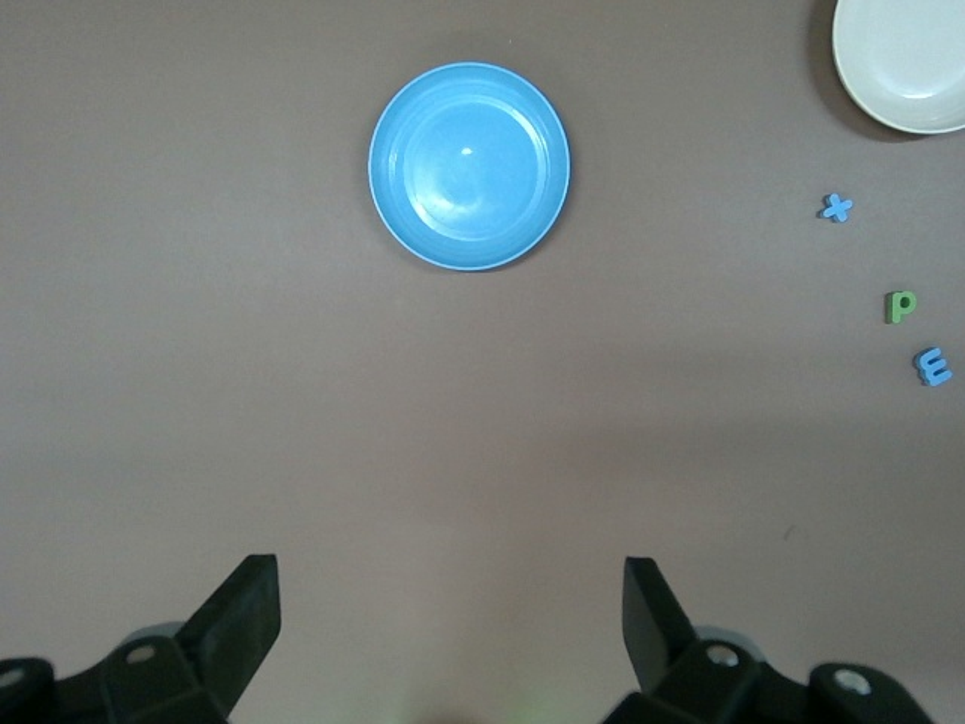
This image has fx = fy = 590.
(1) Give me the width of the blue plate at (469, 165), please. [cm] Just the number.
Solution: 20.0
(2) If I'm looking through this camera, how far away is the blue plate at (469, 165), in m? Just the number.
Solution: 0.591
